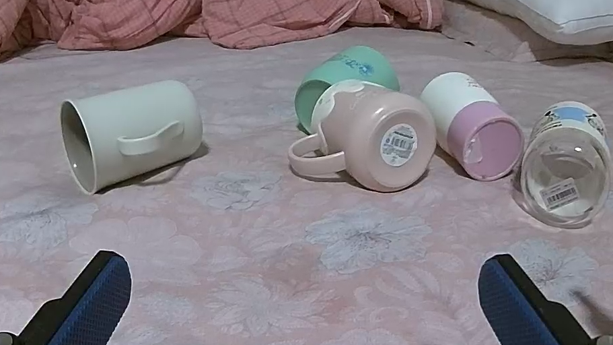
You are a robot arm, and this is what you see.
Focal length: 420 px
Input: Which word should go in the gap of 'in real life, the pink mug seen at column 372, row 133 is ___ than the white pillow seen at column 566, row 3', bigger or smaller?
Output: Smaller.
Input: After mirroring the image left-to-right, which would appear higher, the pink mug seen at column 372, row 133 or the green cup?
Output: The green cup.
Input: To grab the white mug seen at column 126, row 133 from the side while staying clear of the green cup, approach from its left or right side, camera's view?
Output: Left.
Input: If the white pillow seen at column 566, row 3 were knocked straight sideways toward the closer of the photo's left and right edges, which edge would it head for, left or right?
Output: Right.
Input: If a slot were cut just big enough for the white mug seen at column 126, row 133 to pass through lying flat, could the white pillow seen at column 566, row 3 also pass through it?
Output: No.
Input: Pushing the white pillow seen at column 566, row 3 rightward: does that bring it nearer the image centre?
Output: No.
